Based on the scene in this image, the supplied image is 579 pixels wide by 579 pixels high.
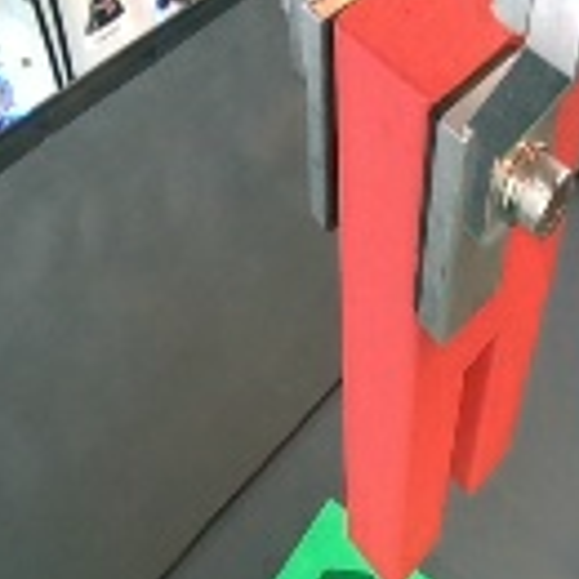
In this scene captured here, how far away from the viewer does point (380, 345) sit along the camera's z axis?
0.166 meters

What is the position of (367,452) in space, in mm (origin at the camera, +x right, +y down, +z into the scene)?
(22, 35, 196)

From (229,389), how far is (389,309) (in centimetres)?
33.5

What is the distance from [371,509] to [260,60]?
1.135ft

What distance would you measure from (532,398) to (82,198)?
0.327 meters

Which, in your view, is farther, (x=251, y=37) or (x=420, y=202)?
(x=251, y=37)

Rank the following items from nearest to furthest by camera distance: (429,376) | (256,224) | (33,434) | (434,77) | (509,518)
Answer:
1. (434,77)
2. (429,376)
3. (33,434)
4. (509,518)
5. (256,224)

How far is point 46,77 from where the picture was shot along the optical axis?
0.612 meters

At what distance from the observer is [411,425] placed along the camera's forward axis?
0.170 meters

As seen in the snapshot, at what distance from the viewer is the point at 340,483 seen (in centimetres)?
48.0

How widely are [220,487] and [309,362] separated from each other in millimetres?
94

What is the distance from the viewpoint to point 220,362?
47.9 cm

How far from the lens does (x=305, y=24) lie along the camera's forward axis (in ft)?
0.442

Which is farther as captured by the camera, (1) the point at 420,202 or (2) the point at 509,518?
(2) the point at 509,518

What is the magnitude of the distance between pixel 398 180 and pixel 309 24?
27mm

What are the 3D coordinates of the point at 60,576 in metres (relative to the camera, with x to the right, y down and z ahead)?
(-0.138, 0.130, 0.422)

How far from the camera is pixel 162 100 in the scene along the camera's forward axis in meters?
0.475

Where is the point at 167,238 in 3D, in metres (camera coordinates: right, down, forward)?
(-0.078, -0.024, 0.468)

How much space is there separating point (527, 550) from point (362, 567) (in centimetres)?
12.5

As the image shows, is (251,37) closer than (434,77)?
No

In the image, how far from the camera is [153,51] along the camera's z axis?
0.484 metres

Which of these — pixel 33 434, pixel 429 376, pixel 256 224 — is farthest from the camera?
pixel 256 224

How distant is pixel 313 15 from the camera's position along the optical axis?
0.433 ft
